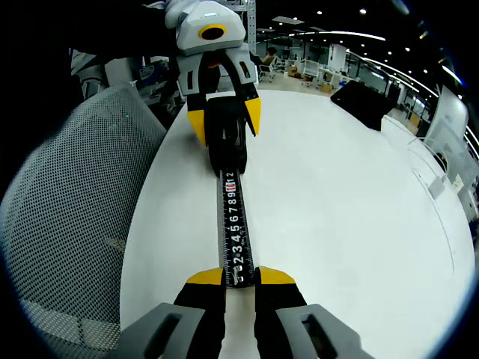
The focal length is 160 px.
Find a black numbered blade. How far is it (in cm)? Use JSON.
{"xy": [236, 247], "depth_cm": 12.7}
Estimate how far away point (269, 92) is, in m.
0.46
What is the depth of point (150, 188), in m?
0.18
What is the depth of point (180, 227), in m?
0.15
